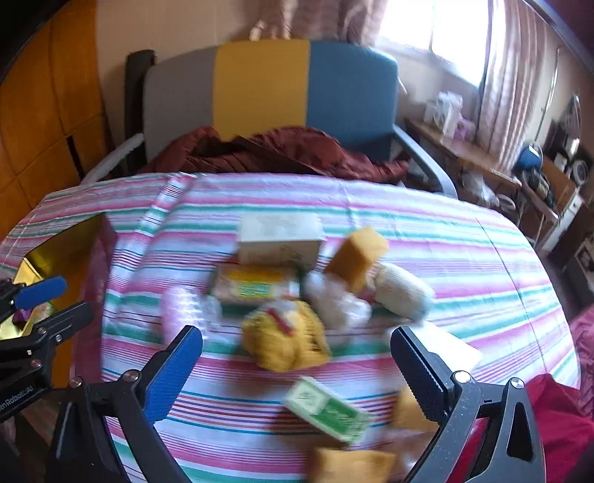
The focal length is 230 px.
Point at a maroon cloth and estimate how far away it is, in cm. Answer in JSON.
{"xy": [267, 156], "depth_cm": 49.1}
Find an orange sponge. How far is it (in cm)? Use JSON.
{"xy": [356, 253], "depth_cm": 21.7}
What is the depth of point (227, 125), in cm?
79.1
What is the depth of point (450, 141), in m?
0.777
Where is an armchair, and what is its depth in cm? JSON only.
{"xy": [259, 88], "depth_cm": 70.1}
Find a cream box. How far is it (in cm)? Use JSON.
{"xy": [278, 237], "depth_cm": 24.6}
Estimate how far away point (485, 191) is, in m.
0.741
